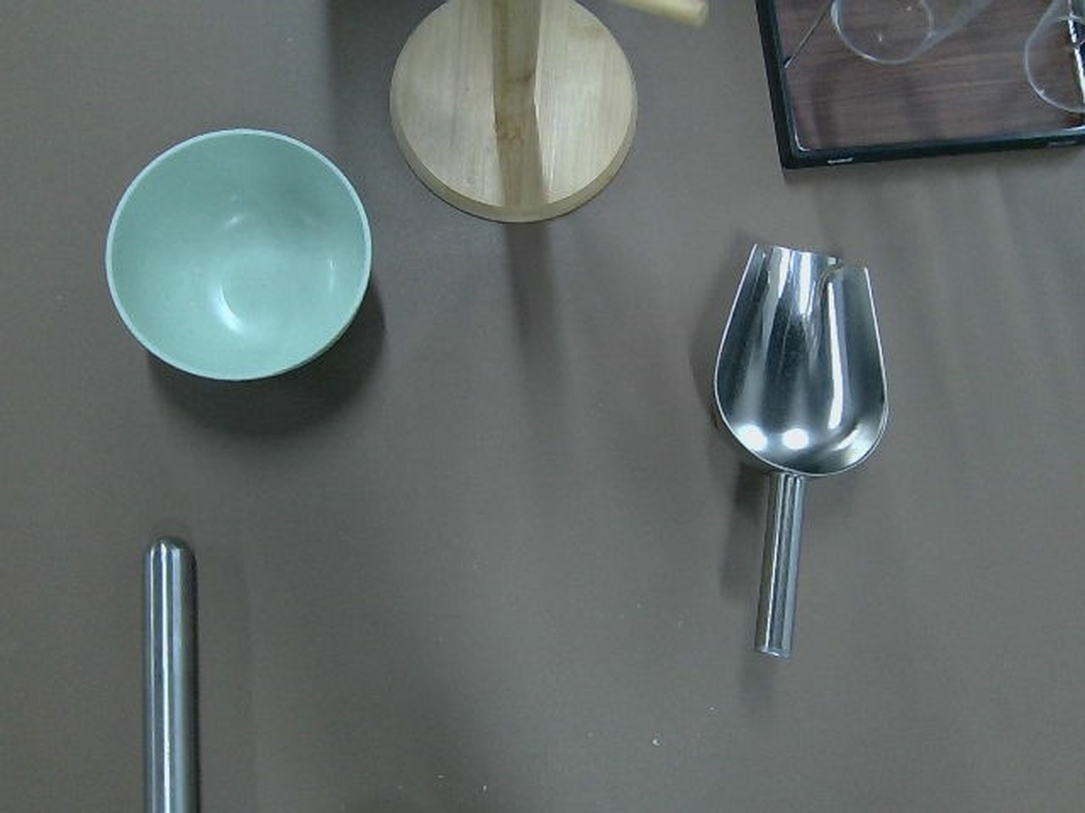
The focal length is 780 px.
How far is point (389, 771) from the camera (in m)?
0.43
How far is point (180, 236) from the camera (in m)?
0.43
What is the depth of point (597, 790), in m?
0.43
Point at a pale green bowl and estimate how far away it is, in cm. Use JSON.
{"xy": [239, 249], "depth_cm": 45.4}
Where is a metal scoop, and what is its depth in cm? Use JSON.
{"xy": [801, 373], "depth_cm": 44.9}
